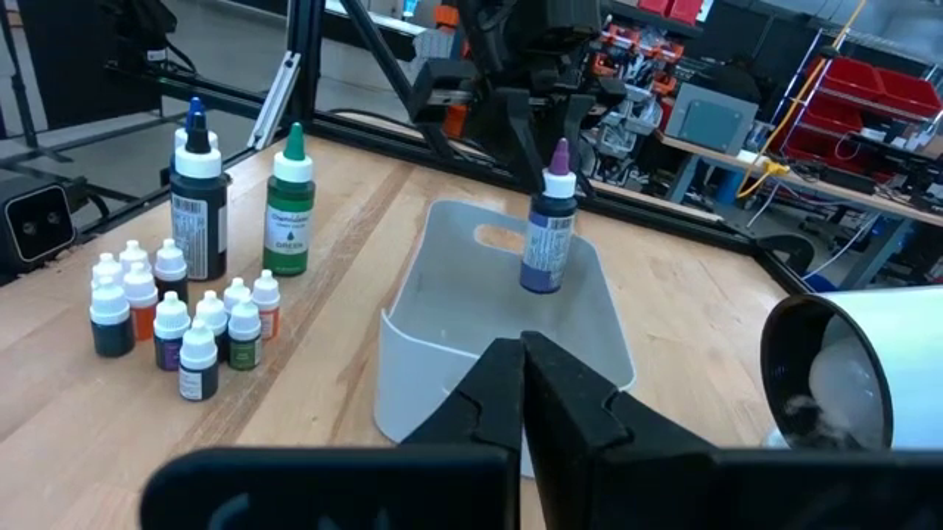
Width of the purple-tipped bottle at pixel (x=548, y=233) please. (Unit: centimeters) 3.1
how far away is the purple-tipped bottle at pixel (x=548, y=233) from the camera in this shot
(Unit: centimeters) 35.5
